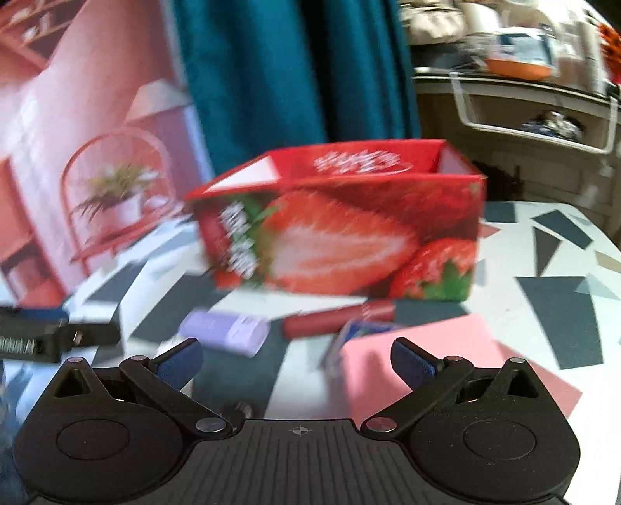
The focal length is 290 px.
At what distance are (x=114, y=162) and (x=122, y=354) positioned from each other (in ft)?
2.630

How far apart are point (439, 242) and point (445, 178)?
60mm

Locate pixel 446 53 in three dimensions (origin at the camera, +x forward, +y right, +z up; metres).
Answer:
(0.481, 0.363, 0.526)

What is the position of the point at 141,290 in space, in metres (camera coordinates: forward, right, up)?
(0.407, -0.240, -0.030)

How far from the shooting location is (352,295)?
304 millimetres

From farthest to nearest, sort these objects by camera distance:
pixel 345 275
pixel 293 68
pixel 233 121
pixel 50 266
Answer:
pixel 50 266 > pixel 233 121 > pixel 293 68 > pixel 345 275

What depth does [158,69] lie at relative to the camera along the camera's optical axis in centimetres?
76.0

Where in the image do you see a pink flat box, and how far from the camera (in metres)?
(446, 340), 0.175 metres

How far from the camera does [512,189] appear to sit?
709 mm

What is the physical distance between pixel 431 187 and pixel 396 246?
64mm

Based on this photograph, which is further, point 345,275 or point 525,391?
point 345,275

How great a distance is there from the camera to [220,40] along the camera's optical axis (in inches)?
15.68

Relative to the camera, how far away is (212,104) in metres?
0.487

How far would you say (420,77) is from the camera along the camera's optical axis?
1.484ft

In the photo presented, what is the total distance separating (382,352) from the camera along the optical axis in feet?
0.591

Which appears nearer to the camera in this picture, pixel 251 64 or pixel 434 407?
pixel 434 407

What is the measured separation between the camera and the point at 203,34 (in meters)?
0.384

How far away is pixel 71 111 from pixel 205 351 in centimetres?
94.7
